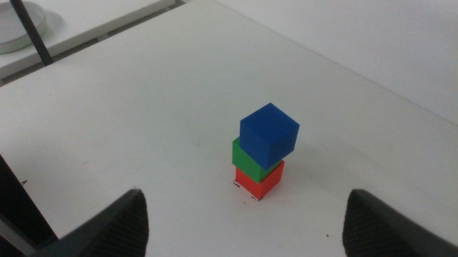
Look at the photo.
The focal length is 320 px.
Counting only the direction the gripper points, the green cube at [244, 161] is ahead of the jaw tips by 29 centimeters.
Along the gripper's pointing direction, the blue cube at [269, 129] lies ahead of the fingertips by 25 centimeters.
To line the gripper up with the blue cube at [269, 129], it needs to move 4 centimeters right.
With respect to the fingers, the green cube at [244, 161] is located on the right.
